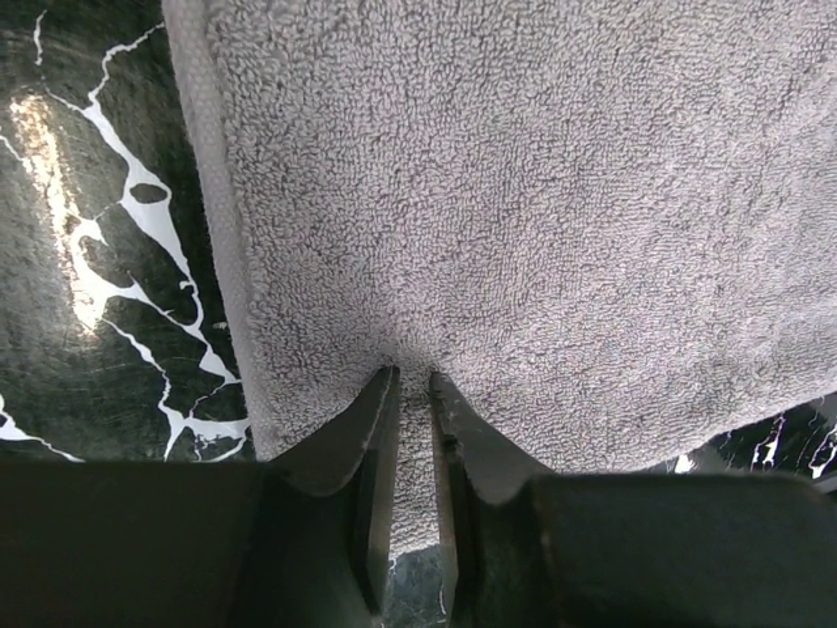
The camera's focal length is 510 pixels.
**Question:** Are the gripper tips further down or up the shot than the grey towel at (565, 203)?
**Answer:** down

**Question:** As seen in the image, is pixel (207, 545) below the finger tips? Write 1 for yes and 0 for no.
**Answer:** 1

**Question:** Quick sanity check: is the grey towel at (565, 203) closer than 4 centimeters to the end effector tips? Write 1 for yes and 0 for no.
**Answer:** 0

